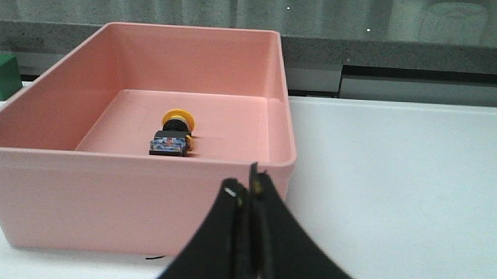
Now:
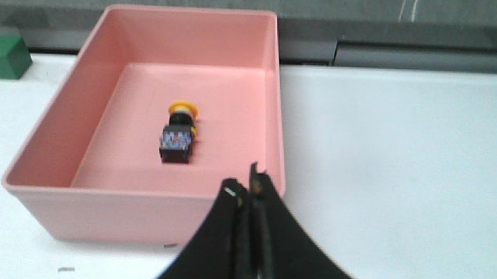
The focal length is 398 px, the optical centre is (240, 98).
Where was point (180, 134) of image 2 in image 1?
[174, 139]
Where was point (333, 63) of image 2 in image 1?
[338, 96]
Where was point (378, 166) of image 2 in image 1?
[399, 182]
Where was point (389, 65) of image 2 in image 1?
[398, 95]
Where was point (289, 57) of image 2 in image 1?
[293, 89]
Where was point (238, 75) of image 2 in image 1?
[239, 99]
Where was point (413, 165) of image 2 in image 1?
[439, 183]
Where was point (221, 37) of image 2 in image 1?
[222, 57]
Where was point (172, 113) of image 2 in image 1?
[166, 121]
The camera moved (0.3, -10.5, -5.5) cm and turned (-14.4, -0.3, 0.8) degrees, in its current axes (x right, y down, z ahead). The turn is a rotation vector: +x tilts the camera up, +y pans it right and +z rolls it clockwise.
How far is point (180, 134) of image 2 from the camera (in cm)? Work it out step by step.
In image 1: (174, 139)
Lens distortion: small
Corrected for the turn = (174, 139) rotated by (14.4, 0.3, -0.8) degrees = (176, 39)
Parallax in y = 39 - 134 = -95 px
Pixels from centre = 39 - 98 = -59 px
Depth = (focal length × move down - pixels from centre × move ahead) / parallax = (398 × (-10.5) - (-59) × (-5.5)) / (-95) = (-4179 - 324.5) / (-95) = -4503.5 / (-95) = 47.4 cm
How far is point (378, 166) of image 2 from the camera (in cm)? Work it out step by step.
In image 1: (399, 182)
Lens distortion: small
Corrected for the turn = (399, 182) rotated by (14.4, 0.3, -0.8) degrees = (399, 79)
Parallax in y = 79 - 166 = -87 px
Pixels from centre = 79 - 98 = -19 px
Depth = (focal length × move down - pixels from centre × move ahead) / parallax = (398 × (-10.5) - (-19) × (-5.5)) / (-87) = (-4179 - 104.5) / (-87) = -4283.5 / (-87) = 49.2 cm
